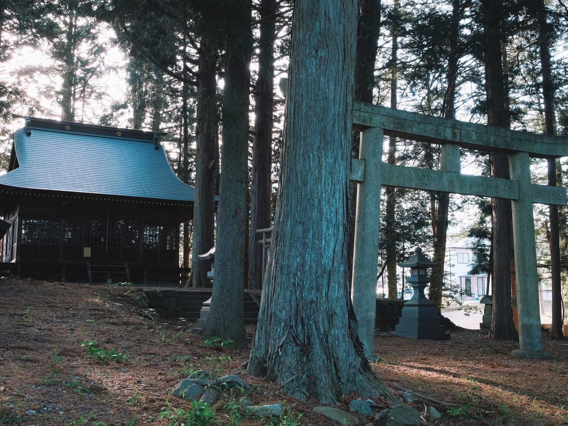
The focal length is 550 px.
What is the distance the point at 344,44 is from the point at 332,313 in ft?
8.13

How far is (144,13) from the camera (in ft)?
28.4

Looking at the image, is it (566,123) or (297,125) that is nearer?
(297,125)

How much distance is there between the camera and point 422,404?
476cm

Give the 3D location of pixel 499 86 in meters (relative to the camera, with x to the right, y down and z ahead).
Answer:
(4.39, -2.57, 11.31)

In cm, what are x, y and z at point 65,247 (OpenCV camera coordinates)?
(-698, 110, 1725)

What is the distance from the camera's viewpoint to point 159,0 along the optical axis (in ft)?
29.0

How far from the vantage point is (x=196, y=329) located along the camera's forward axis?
916 centimetres

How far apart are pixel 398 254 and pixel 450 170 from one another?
970 cm

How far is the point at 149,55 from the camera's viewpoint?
1133 cm

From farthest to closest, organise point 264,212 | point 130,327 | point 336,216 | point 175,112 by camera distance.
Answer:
point 175,112 → point 264,212 → point 130,327 → point 336,216

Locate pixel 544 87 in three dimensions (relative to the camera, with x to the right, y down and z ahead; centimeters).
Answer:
(538, -260, 1152)

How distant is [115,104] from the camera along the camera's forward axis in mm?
24518

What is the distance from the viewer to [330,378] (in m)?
4.51

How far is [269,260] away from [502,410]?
2443 millimetres

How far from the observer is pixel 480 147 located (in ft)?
28.4

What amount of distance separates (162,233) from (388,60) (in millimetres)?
9267

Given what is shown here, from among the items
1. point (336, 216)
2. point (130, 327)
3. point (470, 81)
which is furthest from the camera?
point (470, 81)

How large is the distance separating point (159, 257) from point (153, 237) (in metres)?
0.74

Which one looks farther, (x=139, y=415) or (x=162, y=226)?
(x=162, y=226)

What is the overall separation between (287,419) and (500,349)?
7.21 m

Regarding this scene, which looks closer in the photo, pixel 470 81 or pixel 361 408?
pixel 361 408

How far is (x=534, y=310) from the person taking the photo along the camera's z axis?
28.4ft
